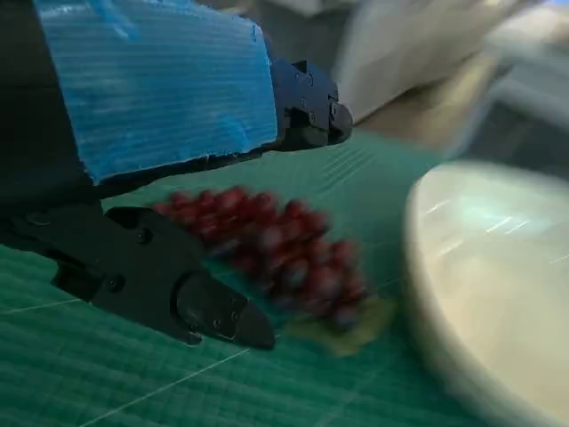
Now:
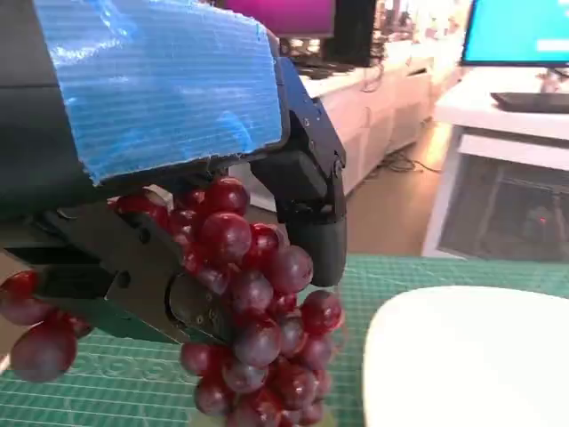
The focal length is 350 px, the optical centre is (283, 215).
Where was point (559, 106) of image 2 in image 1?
out of view
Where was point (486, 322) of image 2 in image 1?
[515, 213]
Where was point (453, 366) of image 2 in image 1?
[475, 243]
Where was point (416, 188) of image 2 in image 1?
[436, 125]
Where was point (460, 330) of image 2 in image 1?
[489, 215]
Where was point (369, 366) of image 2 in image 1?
[417, 213]
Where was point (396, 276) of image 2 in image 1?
[430, 170]
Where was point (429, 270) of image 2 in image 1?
hidden
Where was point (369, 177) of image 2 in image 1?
[391, 104]
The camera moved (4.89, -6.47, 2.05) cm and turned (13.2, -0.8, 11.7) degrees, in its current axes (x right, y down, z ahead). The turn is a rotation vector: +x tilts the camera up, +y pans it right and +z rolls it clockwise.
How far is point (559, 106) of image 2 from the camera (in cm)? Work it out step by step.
Match in image 1: out of view, so can't triangulate
Depth ≈ 106.2 cm
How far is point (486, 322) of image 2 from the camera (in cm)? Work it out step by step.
Match in image 1: (515, 213)
Lens distortion: small
Without the rotation = (515, 213) rotated by (-13.2, 0.8, -11.7) degrees = (527, 246)
Disparity in y = 246 - 322 = -76 px
Pixels from centre = 246 - 215 = 31 px
Depth = (focal length * move down - pixels from centre * move ahead) / disparity = (350 * (-6.47) - 31 * 2.05) / (-76) = (-2264.5 - 63.55) / (-76) = -2328.05 / (-76) = 30.6 cm
